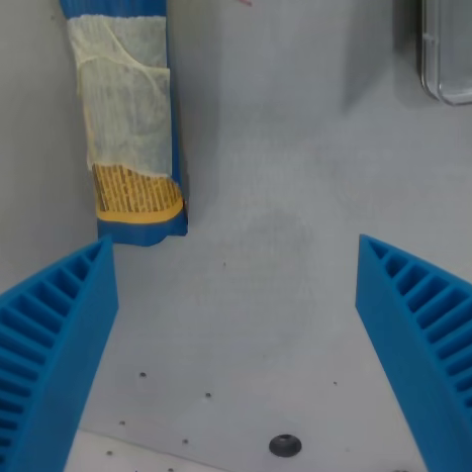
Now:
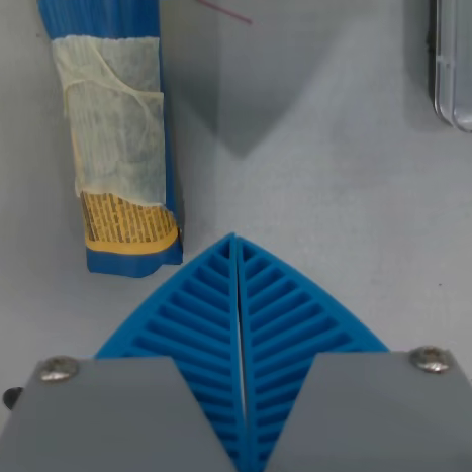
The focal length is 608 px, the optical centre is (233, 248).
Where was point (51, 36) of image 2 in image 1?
[66, 16]
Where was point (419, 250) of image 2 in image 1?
[410, 221]
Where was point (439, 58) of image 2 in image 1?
[425, 35]
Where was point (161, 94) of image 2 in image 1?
[167, 70]
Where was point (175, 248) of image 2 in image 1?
[180, 218]
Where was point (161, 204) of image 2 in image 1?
[167, 175]
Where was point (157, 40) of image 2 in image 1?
[164, 19]
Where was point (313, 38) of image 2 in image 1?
[309, 19]
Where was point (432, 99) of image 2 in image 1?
[419, 75]
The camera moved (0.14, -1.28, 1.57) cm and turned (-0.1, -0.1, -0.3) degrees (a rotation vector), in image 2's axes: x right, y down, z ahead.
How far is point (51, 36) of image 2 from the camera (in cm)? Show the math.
Match in image 1: (66, 16)
Lens distortion: small
Corrected for the turn = (66, 16) rotated by (0.1, 0.1, 0.3) degrees = (68, 14)
Shift in y = 14 - 36 = -22 px
Pixels from centre = 14 - 248 = -234 px
Depth = (focal length × move down - pixels from centre × move ahead) / shift = (608 × (-1.28) - (-234) × 1.57) / (-22) = (-778.24 - (-367.38)) / (-22) = -410.86 / (-22) = 18.7 cm
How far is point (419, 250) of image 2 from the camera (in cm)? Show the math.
Match in image 1: (410, 221)
Lens distortion: small
Corrected for the turn = (410, 221) rotated by (0.1, 0.1, 0.3) degrees = (411, 221)
Shift in y = 221 - 250 = -29 px
Pixels from centre = 221 - 248 = -27 px
Depth = (focal length × move down - pixels from centre × move ahead) / shift = (608 × (-1.28) - (-27) × 1.57) / (-29) = (-778.24 - (-42.39)) / (-29) = -735.85 / (-29) = 25.4 cm
